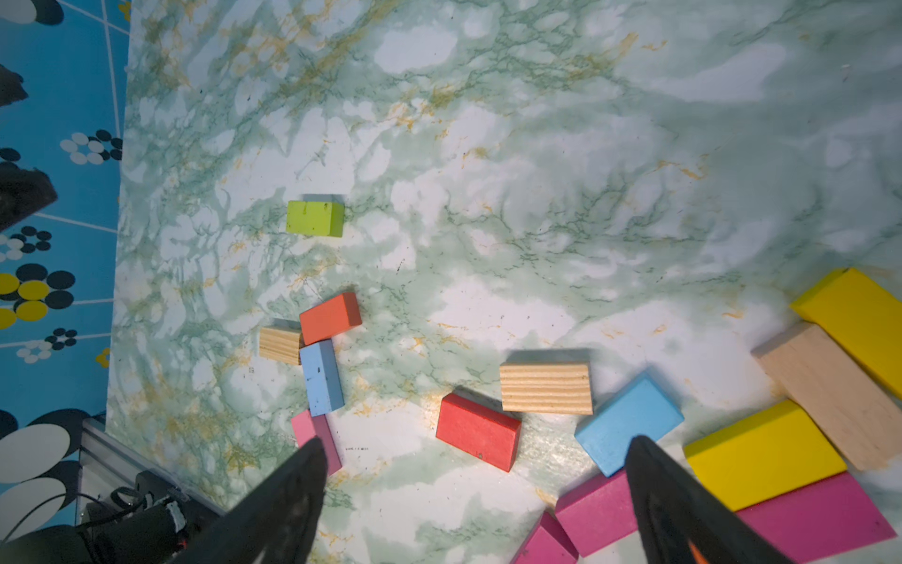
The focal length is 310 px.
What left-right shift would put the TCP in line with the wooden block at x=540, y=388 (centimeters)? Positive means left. -4.6
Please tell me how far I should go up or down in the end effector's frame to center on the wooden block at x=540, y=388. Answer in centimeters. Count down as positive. 6.5
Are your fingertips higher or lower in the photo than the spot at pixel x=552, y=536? higher
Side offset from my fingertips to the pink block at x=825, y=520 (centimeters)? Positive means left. -17.0
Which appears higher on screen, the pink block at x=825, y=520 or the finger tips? the finger tips
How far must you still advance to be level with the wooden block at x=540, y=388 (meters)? 0.091
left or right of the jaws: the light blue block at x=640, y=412 right
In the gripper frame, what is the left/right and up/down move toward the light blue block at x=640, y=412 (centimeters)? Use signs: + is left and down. -9.9, 6.0
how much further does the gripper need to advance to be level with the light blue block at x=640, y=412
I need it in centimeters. 6.9
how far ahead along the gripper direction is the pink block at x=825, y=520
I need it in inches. 1.0
